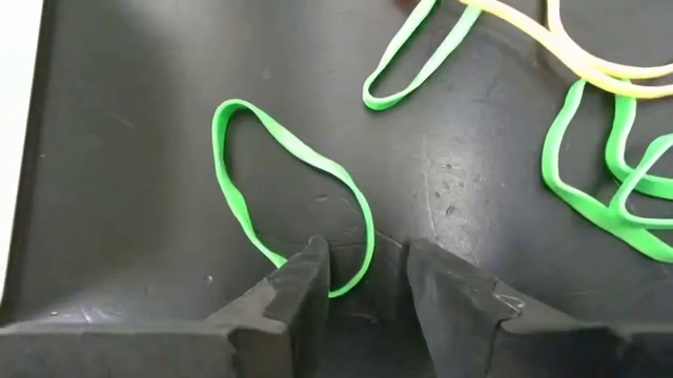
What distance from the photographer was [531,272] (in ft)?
0.337

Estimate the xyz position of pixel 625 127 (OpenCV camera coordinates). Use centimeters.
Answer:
(8.8, -2.0, 10.3)

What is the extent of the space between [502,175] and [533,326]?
61 millimetres

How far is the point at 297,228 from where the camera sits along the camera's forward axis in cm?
11.1

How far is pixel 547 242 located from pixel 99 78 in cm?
16.4

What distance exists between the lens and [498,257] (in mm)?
104

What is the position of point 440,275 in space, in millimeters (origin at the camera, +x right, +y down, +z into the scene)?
(24, 20, 80)

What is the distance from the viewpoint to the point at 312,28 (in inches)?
4.67

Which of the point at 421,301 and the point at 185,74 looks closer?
the point at 421,301

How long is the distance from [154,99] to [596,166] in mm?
149

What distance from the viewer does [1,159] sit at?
0.115 meters

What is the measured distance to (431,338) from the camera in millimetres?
88

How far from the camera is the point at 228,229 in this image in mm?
113

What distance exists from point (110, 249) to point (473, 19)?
144 millimetres

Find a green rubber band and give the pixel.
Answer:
[286, 189]

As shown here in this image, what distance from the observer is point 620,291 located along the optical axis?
10.0cm

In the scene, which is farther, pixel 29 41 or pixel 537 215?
pixel 29 41
